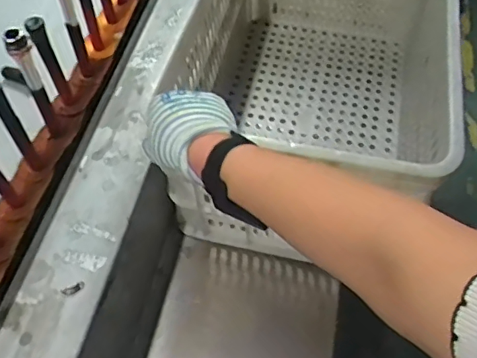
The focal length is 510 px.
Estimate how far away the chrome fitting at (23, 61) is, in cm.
55.1
